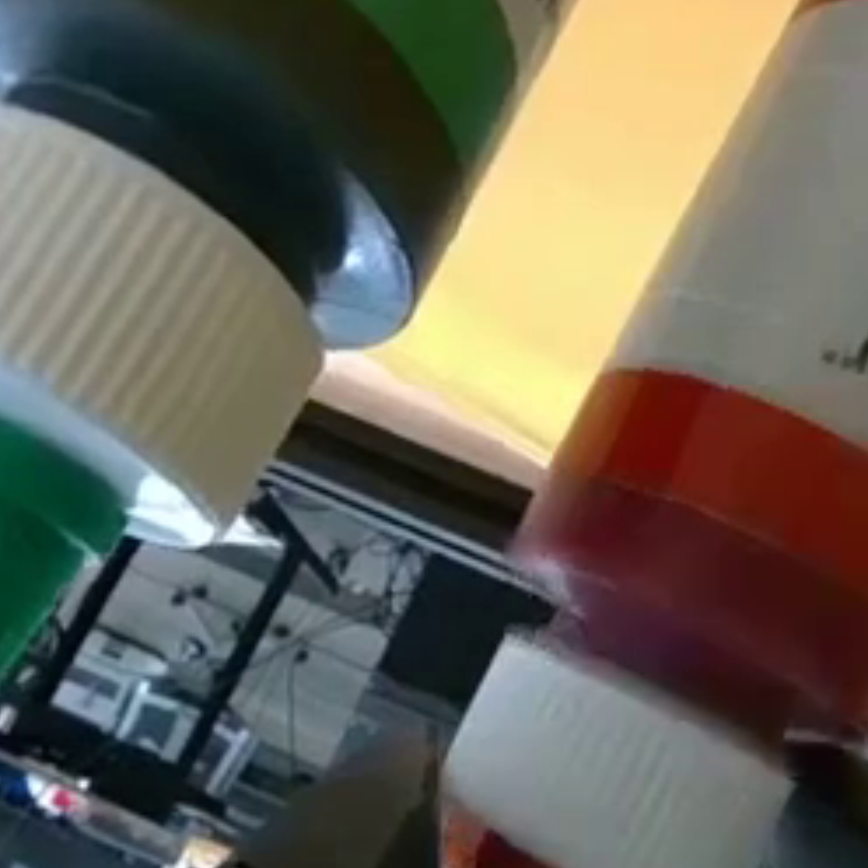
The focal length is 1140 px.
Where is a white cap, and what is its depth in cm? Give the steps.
Pixel: (40, 285)
Endpoints: (15, 421), (153, 169)
Apparent span = √((153 − 15)² + (421 − 169)²) = 287 px
True span ≈ 1.5 cm
Distance = focal length × true span / apparent span = 1140 × 1.5 / 287 = 6.0 cm
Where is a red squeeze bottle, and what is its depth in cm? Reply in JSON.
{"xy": [810, 397], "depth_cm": 8.6}
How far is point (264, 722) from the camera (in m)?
3.820
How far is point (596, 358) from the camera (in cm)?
22.7
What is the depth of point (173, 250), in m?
0.060
